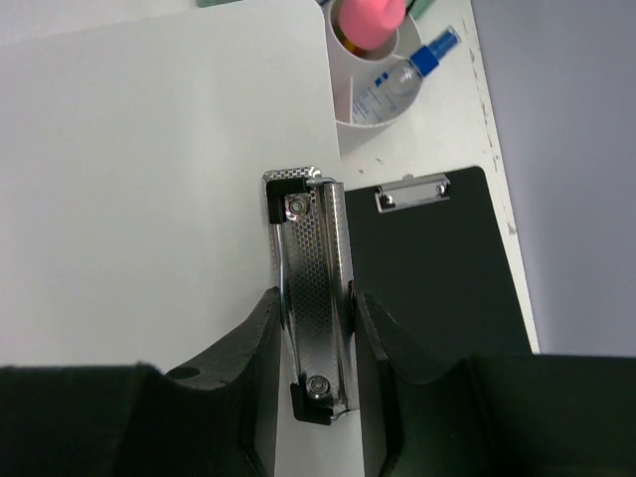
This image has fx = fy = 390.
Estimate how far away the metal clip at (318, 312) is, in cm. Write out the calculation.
Real span ≈ 9.3 cm
Opposite edges: (301, 168), (332, 421)
Span in pixels = sqrt((332 - 301)^2 + (421 - 168)^2) = 255 px
Depth = focal length * real span / span in pixels = 390 * 9.3 / 255 = 14.2 cm
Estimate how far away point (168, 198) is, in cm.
15.2
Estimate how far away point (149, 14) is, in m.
0.366
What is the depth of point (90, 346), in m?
0.165
